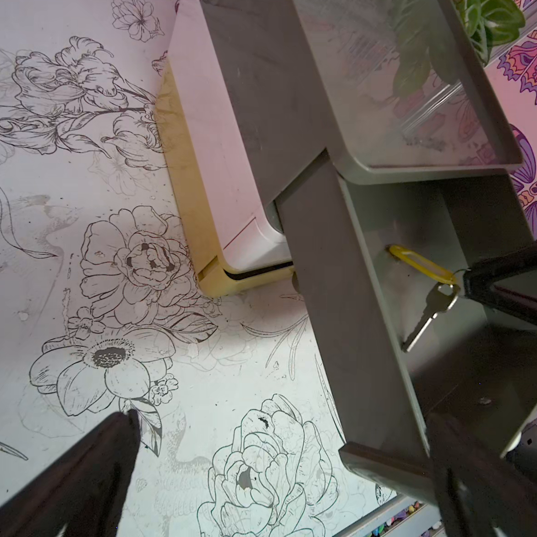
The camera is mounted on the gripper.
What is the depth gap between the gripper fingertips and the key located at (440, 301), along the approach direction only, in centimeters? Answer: 10.0 cm.
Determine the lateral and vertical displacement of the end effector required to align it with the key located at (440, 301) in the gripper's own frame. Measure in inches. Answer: Right: 3.9 in and down: 0.9 in.
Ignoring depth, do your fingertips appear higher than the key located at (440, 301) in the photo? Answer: No.
